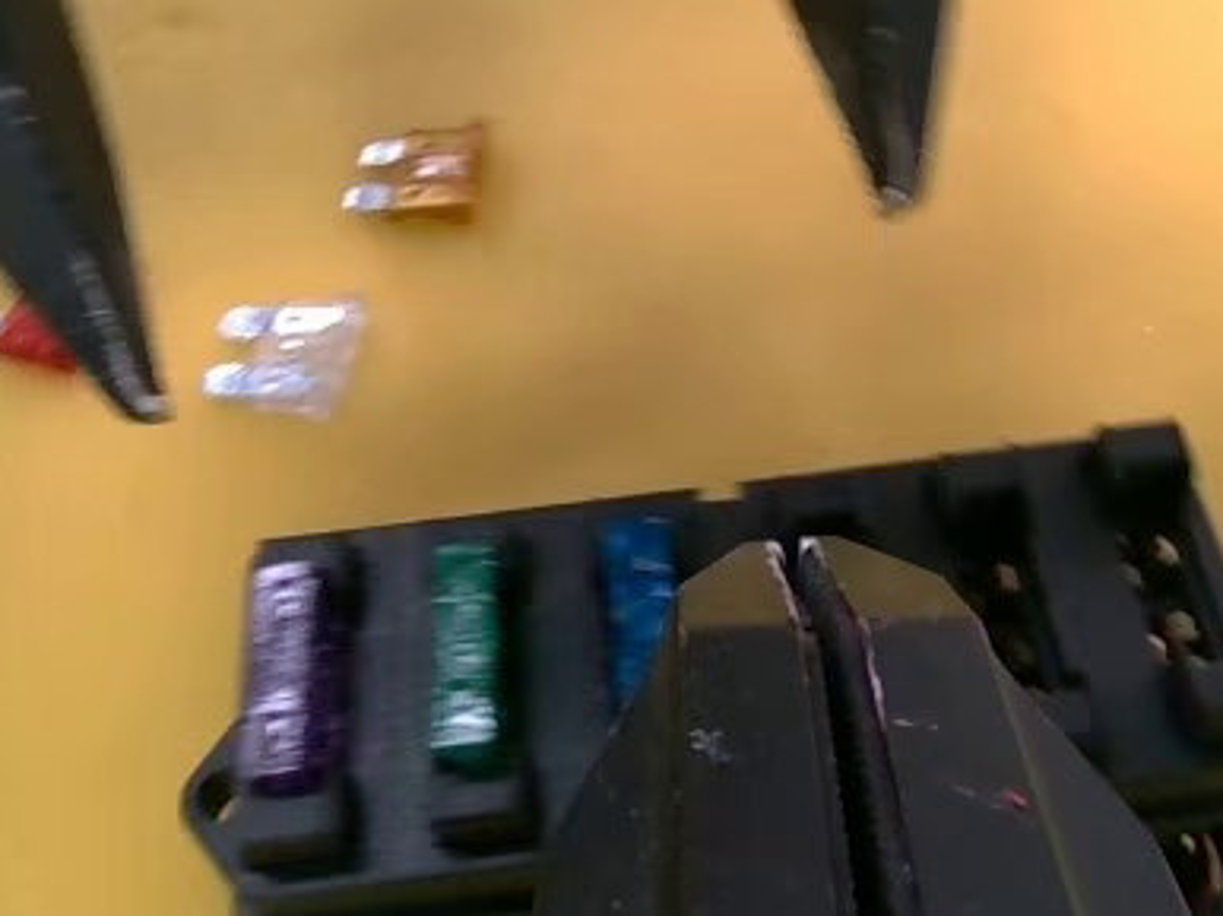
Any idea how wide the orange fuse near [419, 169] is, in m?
0.018 metres

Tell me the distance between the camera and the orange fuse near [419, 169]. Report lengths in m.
0.173 metres

